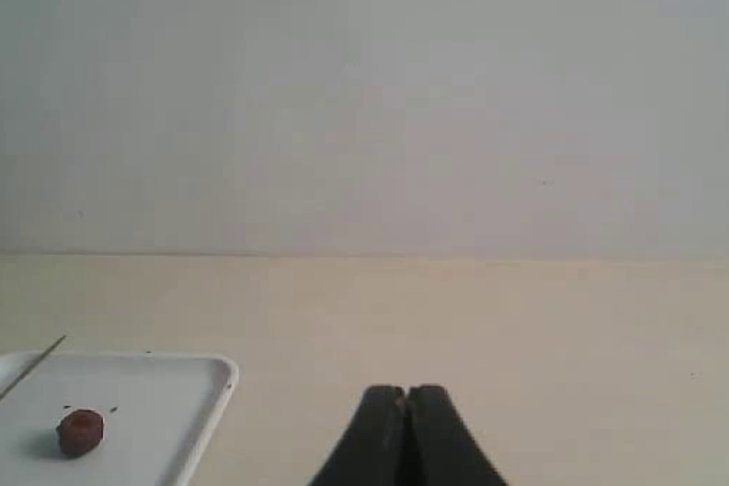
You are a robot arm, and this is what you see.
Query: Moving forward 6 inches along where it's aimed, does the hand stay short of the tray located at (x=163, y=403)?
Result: yes
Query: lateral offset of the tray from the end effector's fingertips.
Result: left by 6.3 inches
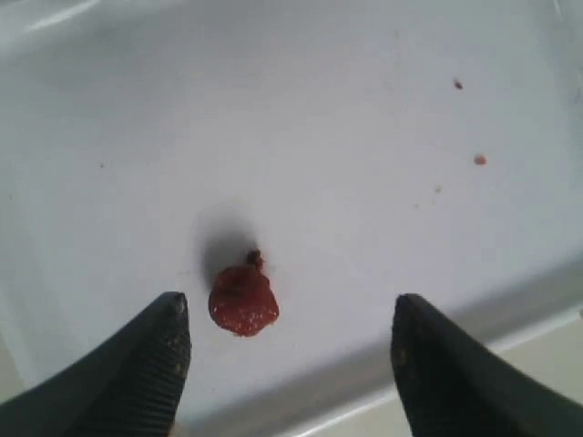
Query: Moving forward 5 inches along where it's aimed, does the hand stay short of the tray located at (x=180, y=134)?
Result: no
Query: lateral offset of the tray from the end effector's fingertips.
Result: left by 1.6 inches
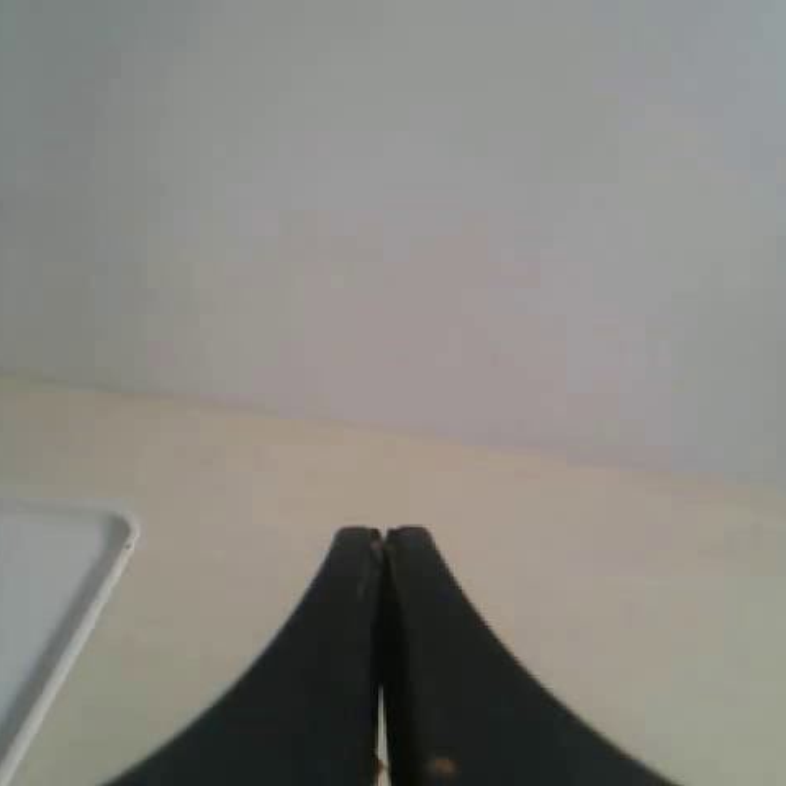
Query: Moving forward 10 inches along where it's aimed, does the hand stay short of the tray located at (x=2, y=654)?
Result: no
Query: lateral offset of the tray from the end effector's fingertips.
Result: left by 7.1 inches
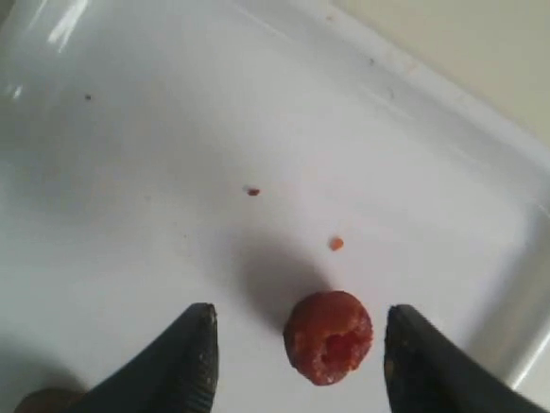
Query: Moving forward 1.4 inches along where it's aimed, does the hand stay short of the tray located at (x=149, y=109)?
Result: yes
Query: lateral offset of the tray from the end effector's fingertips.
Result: left by 1.8 inches
